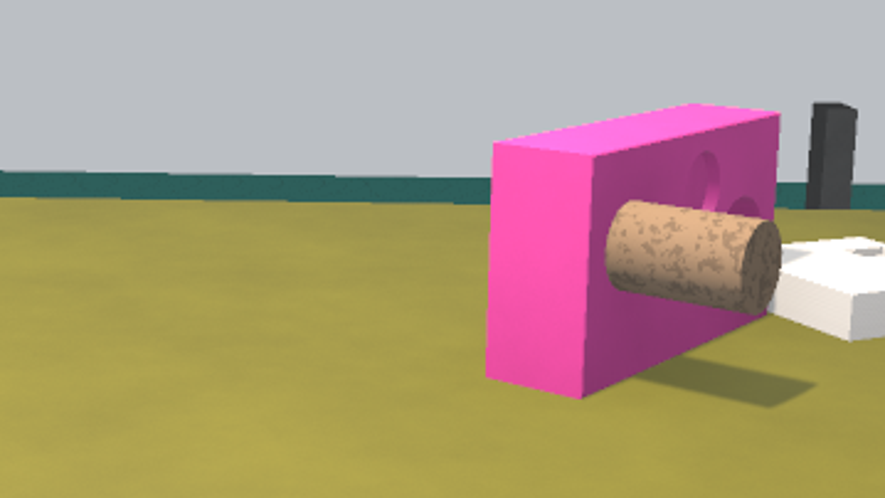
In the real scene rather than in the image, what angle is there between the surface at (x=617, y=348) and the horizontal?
around 90 degrees

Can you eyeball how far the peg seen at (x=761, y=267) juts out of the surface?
around 4cm

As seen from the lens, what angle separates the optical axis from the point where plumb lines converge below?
around 77 degrees

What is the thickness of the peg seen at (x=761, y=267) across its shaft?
around 3cm

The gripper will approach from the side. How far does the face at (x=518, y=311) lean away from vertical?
around 0 degrees

